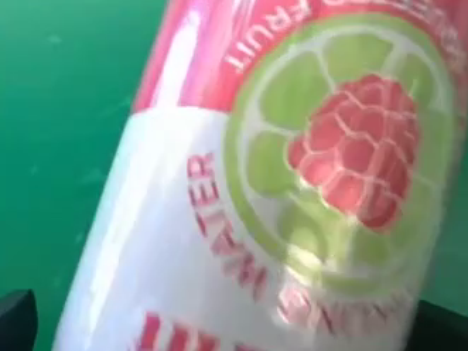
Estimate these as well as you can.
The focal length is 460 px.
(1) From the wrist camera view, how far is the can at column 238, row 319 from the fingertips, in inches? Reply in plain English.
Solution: The fingertips are 1.8 inches from the can at column 238, row 319.
